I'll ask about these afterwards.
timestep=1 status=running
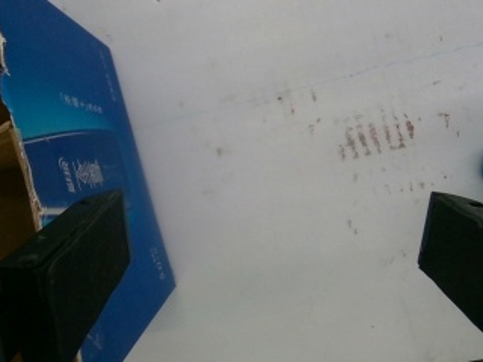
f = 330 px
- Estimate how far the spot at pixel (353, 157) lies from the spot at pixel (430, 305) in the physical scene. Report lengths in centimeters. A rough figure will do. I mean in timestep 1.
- 17cm
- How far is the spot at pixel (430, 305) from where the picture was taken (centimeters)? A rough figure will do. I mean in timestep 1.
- 32cm
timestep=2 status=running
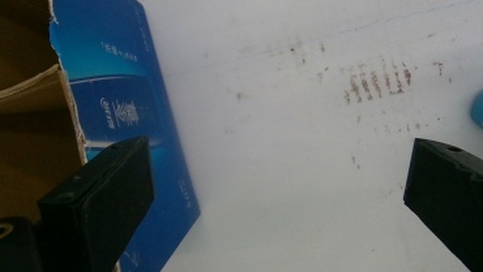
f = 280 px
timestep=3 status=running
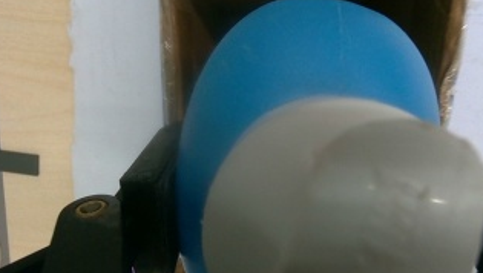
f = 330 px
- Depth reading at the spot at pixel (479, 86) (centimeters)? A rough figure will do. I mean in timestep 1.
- 30cm
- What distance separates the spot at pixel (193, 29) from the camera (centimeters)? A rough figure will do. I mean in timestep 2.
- 31cm
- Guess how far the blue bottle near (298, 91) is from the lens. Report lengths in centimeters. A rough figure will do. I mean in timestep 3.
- 7cm
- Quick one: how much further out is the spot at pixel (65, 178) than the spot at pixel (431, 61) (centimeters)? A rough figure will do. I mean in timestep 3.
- 21cm
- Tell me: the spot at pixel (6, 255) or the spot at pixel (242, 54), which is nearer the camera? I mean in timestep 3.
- the spot at pixel (242, 54)
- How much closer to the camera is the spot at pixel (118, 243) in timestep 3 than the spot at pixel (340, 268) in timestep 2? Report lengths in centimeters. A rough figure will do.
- 26cm
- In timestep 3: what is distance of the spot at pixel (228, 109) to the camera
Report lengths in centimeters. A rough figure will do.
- 8cm
